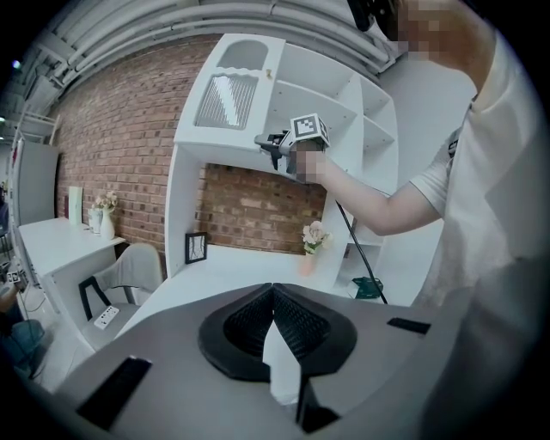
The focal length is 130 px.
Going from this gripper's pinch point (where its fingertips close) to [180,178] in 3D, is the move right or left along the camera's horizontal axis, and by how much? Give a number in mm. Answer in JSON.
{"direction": "left", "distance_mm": 358}

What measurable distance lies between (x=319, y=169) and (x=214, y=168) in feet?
1.936

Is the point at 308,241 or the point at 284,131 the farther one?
the point at 308,241

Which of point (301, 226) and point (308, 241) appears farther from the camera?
point (301, 226)

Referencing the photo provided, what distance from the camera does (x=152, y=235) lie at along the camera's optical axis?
64.2 cm

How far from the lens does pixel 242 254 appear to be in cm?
67.7

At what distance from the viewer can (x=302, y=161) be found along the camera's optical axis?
298mm

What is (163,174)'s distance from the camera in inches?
23.80

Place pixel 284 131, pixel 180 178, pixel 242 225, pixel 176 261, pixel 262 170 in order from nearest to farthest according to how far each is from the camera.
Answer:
1. pixel 284 131
2. pixel 180 178
3. pixel 176 261
4. pixel 262 170
5. pixel 242 225

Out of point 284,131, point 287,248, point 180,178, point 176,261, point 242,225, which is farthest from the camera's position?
point 287,248

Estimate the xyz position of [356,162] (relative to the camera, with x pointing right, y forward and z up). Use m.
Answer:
(0.347, 0.465, 0.240)

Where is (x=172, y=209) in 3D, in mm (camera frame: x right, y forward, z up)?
(-363, 396, 39)

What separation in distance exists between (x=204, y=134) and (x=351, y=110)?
60.8 cm

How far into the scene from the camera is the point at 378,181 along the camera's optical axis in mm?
603

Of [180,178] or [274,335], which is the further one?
[180,178]

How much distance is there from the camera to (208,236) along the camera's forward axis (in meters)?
0.709

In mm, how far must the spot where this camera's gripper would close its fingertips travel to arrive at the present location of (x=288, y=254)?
632

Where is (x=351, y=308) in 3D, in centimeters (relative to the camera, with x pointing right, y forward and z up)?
(4.7, 6.1, -5.3)

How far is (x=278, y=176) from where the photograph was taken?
2.358ft

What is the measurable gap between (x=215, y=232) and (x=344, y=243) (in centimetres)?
67.1

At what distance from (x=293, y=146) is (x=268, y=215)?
0.497 metres

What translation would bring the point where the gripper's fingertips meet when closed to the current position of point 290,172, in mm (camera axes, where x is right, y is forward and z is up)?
(33, 202, 173)

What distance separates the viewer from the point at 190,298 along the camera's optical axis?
35.8 centimetres

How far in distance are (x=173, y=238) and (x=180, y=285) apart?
18.4 cm

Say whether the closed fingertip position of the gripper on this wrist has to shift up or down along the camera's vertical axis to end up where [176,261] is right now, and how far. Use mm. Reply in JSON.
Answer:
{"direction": "down", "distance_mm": 122}

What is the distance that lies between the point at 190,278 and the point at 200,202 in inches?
16.16

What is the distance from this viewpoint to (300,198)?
0.761 metres
